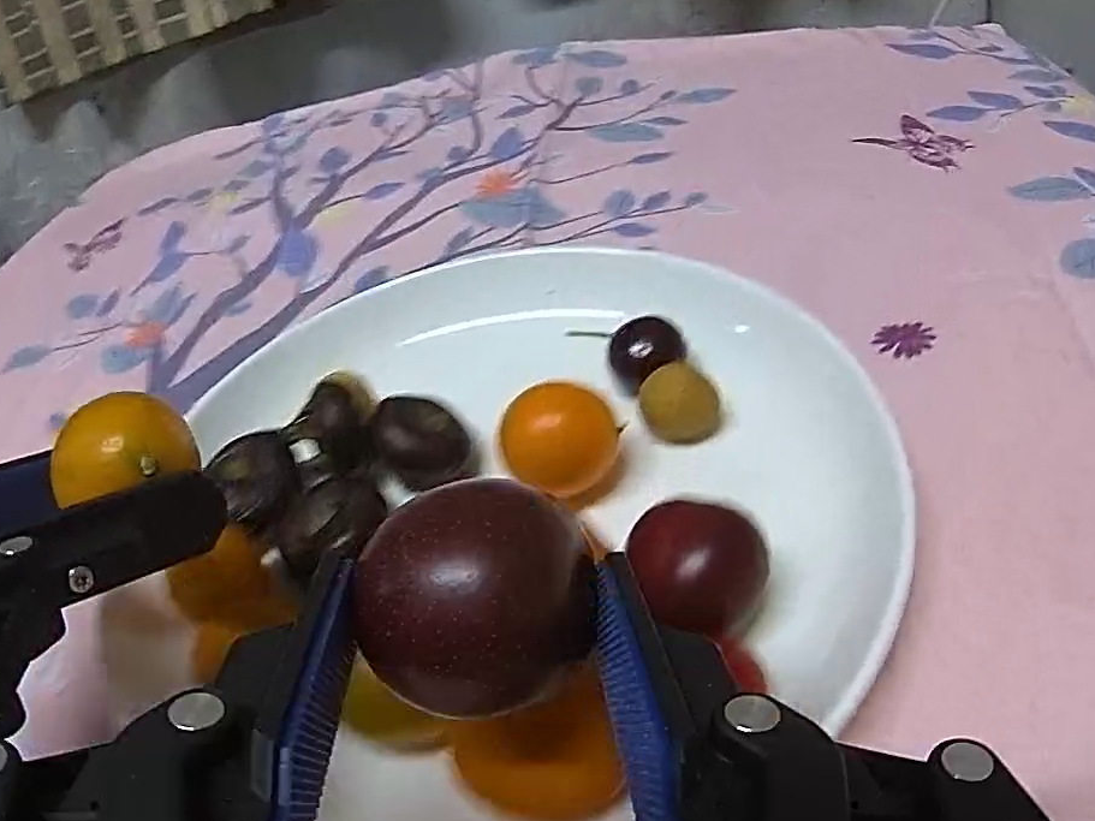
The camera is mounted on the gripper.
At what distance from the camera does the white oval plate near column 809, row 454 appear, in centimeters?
21.7

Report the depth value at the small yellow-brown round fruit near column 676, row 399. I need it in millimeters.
238

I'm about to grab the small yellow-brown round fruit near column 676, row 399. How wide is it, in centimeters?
2.6

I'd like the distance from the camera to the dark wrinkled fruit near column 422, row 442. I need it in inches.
9.7

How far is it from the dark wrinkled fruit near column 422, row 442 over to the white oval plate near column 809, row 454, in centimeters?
12.6

